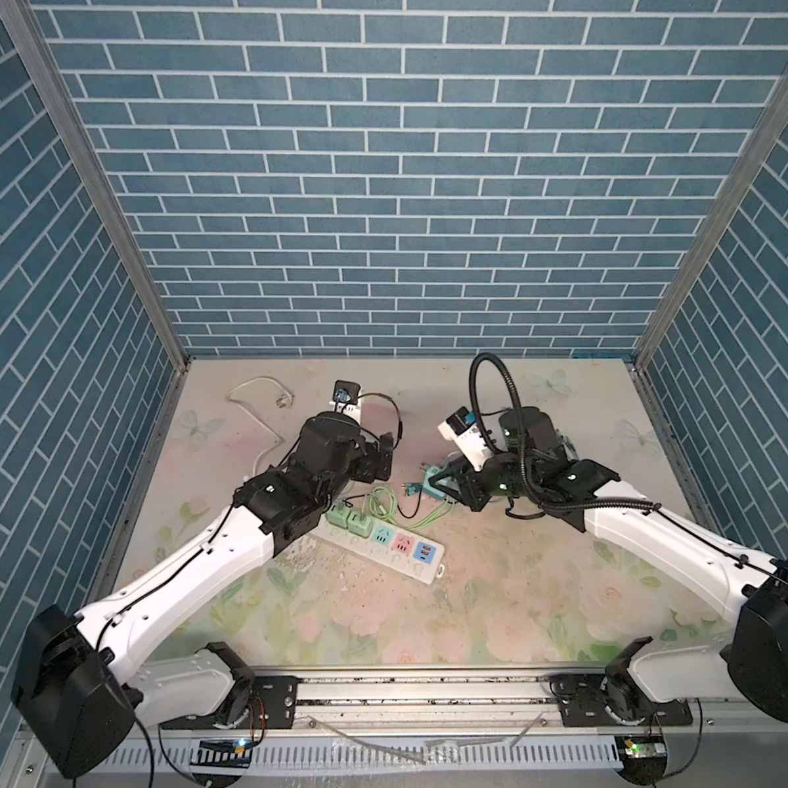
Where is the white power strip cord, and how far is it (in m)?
(287, 396), 1.137 m
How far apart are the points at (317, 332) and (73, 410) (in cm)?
55.8
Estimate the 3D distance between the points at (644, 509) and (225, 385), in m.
0.960
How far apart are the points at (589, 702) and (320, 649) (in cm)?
43.2
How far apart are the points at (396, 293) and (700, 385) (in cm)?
69.7
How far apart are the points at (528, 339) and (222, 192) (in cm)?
78.2
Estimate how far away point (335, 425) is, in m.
0.566
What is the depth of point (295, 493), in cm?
56.4
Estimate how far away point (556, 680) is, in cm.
76.7
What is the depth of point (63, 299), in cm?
82.7
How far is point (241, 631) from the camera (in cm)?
82.7
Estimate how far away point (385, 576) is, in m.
0.885
